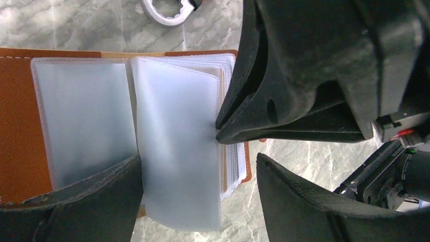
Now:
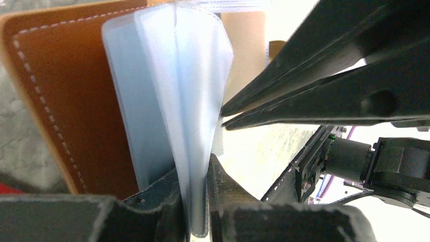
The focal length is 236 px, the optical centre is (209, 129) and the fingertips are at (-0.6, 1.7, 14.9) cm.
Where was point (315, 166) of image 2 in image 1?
[385, 188]
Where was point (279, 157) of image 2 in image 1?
[320, 176]
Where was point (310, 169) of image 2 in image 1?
[378, 192]
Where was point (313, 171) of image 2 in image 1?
[383, 194]
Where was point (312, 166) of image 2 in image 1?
[381, 187]
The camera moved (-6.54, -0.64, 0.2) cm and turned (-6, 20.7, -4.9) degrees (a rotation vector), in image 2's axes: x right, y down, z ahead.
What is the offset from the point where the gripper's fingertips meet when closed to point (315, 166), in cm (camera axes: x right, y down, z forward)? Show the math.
In image 1: (385, 188)
Lens distortion: small
Corrected for the turn = (385, 188) rotated by (6, -20.7, 4.9) degrees = (271, 164)
Disparity in x = 271 - 315 = -44 px
Pixels from centre = 271 - 209 = 62 px
Depth = (focal length · move right - pixels from centre · move ahead) / disparity = (236 · (-6.54) - 62 · 0.2) / (-44) = (-1543.44 - 12.4) / (-44) = -1555.84 / (-44) = 35.4 cm
Right of the camera = (x - centre x) · depth / focal length = (315 - 209) · 35.4 / 236 = 15.9 cm
Down from the camera = (y - centre y) · depth / focal length = (166 - 129) · 35.4 / 236 = 5.5 cm
Offset = (right, down, depth) - fingertips = (15.9, 5.5, 35.4) - (-0.6, 1.7, 14.9) = (16.5, 3.8, 20.5) cm
Between the fingers? no
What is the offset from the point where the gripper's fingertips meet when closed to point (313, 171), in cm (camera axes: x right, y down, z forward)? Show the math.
In image 1: (383, 194)
Lens distortion: small
Corrected for the turn = (383, 194) rotated by (6, -20.7, 4.9) degrees = (269, 168)
Disparity in x = 269 - 313 = -44 px
Pixels from centre = 269 - 209 = 60 px
Depth = (focal length · move right - pixels from centre · move ahead) / disparity = (236 · (-6.54) - 60 · 0.2) / (-44) = (-1543.44 - 12) / (-44) = -1555.44 / (-44) = 35.4 cm
Right of the camera ≈ 15.7 cm
Down from the camera ≈ 6.4 cm
Offset = (right, down, depth) - fingertips = (15.7, 6.4, 35.4) - (-0.6, 1.7, 14.9) = (16.3, 4.7, 20.5) cm
Between the fingers? no
